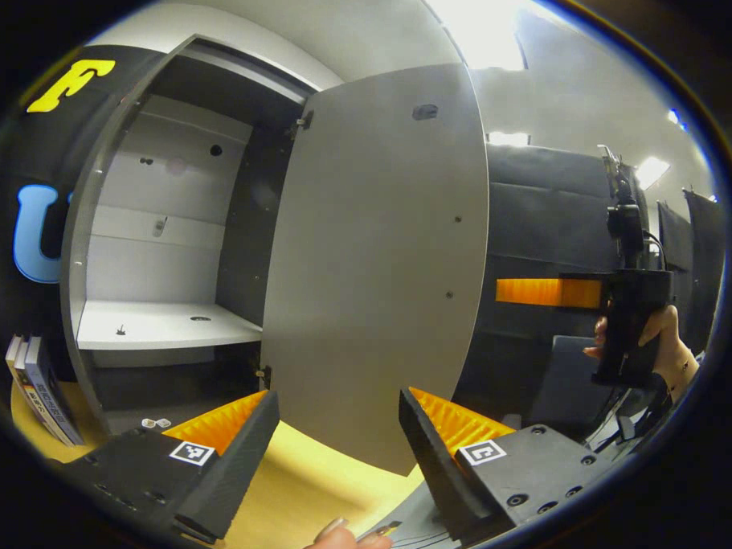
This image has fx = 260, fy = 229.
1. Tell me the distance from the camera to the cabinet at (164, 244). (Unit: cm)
47.7
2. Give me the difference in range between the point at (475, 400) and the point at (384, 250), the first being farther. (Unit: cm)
80.5
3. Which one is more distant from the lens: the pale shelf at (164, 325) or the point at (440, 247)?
pale shelf at (164, 325)
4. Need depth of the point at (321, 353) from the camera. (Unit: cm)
37.8
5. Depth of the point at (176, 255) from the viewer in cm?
50.9
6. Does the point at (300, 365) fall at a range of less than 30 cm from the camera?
No.
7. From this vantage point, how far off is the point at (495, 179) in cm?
116.7
